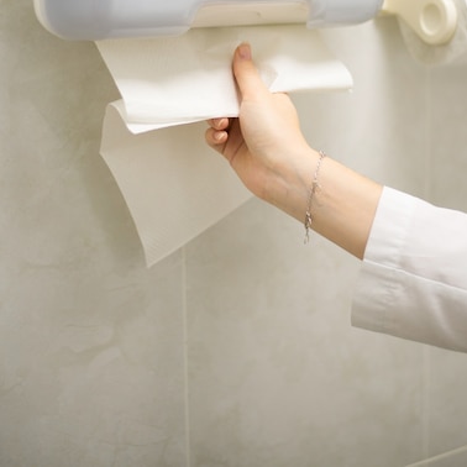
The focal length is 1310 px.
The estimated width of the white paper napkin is 202 millimetres.
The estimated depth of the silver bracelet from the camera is 1114 millimetres.
